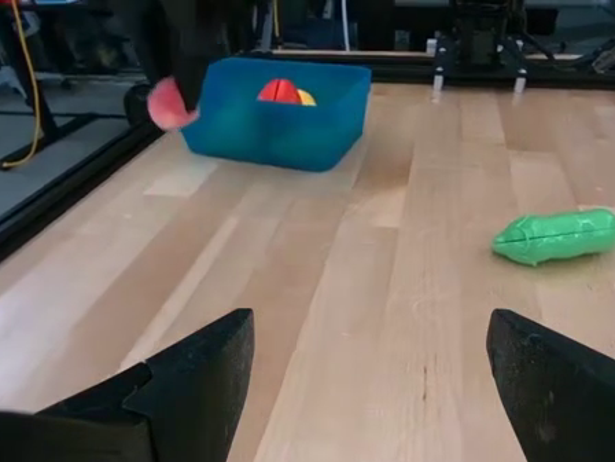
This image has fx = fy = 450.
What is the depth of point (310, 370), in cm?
23.9
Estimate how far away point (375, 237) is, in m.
0.336
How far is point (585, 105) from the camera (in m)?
0.537
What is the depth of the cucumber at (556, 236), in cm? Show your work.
Actual size ≈ 3.0 cm
Opposite edges: (554, 214), (558, 258)
Apparent size = sqrt((558 - 554)^2 + (258 - 214)^2) = 44 px
Distance from the camera = focal length * actual size / apparent size = 450 * 3.0 / 44 = 30.7 cm
